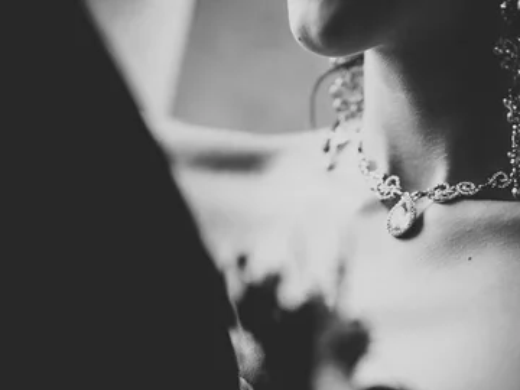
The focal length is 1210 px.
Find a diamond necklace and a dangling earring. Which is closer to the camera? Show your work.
Diamond necklace: at (462, 188), depth: about 65.2 cm
Dangling earring: at (344, 104), depth: about 76.3 cm
Comparison: 65.2 < 76.3
Closer: diamond necklace
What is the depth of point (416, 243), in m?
0.654
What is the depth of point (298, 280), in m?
0.670
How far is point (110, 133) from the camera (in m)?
0.377
